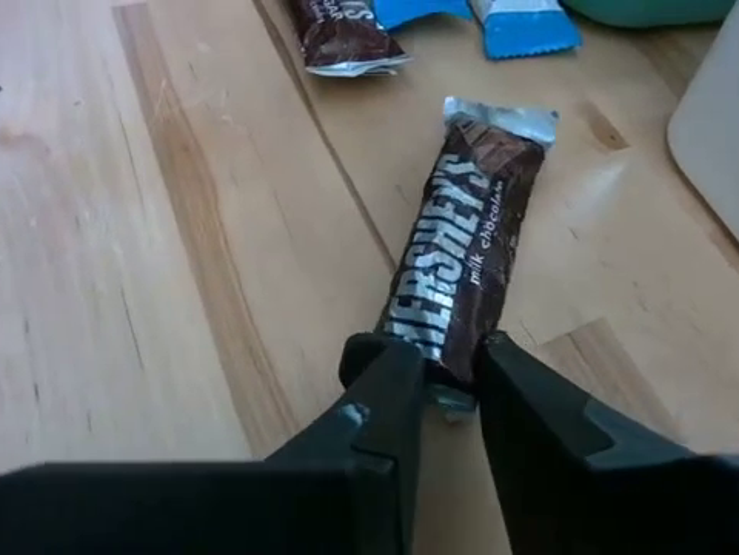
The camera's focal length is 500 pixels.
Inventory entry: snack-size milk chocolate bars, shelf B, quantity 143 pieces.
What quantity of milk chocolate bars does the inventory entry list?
The entry lists 143 pieces.
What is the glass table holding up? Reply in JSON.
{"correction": "The table is not glass; its surface looks like wood.", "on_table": "wrapped candy bars and other items"}
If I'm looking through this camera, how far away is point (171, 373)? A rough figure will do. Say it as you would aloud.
one hundred eleven millimetres
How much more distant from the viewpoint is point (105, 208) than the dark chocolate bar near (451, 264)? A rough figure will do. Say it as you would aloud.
twenty-three millimetres
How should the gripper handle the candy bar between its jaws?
Grip it gently around the sides so the chocolate doesn't snap or get crushed.
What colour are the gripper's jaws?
The gripper's jaws are black.
